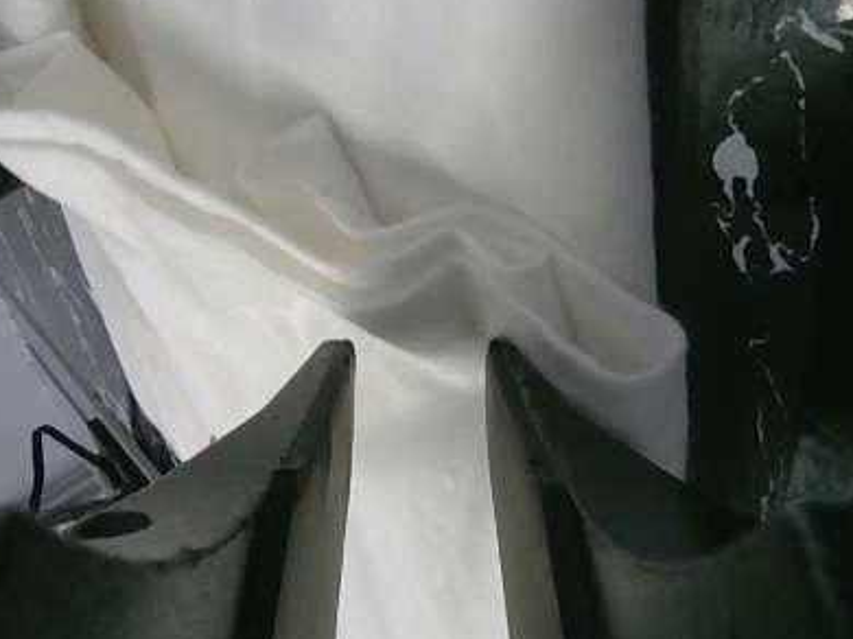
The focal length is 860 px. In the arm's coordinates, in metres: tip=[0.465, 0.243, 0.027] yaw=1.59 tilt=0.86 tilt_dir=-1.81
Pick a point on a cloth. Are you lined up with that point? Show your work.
Cloth: at (300, 22)
Spot straight below the gripper: (418, 352)
Error right in the image ~ -0.039 m
Error up in the image ~ 0.045 m
Image right, in the arm's axes = (cos(yaw), sin(yaw)) = (cos(1.59), sin(1.59)) = (-0.019, 1.000)
Image up, in the arm's axes = (-sin(yaw), cos(yaw)) = (-1.000, -0.019)
Move = error right * image right + error up * image up = -0.039 * (-0.019, 1.000) + 0.045 * (-1.000, -0.019) = (-0.044, -0.040) m
Target = tip + move = (0.465, 0.243) + (-0.044, -0.040) = (0.421, 0.203) m
Length of the move = sqrt((-0.044)**2 + (-0.040)**2) = 0.059 m
Lined up (within 0.02 m)? 0.059 >= 0.02, so no
